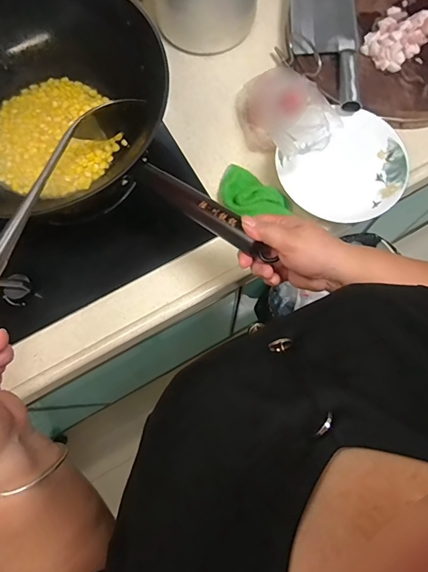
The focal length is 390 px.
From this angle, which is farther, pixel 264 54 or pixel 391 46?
pixel 264 54

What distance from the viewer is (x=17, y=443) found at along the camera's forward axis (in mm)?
296

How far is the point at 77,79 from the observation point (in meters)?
0.61

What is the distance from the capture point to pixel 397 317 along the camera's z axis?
269mm

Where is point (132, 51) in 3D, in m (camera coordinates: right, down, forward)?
(-0.117, -0.334, 0.558)

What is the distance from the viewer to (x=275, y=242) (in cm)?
39.3

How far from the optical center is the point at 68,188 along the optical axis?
0.55 meters

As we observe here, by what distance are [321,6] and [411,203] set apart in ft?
3.35

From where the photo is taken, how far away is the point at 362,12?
2.239ft

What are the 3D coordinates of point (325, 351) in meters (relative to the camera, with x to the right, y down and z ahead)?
(0.081, 0.047, 0.285)

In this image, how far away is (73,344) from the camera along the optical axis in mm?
578

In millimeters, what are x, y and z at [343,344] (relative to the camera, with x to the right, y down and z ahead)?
(92, 42, 279)

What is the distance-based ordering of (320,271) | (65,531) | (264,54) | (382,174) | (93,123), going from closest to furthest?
1. (65,531)
2. (320,271)
3. (93,123)
4. (382,174)
5. (264,54)

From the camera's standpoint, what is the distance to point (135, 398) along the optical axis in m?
1.33

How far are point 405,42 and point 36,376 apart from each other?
774mm

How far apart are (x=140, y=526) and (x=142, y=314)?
1.180 ft

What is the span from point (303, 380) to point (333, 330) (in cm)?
4.6

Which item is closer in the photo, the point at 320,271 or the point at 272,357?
the point at 272,357

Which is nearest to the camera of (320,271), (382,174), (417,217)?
(320,271)

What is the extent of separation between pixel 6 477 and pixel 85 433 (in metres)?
1.10

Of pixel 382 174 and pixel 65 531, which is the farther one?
pixel 382 174

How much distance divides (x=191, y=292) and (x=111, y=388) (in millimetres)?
828

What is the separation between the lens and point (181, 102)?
0.69 m
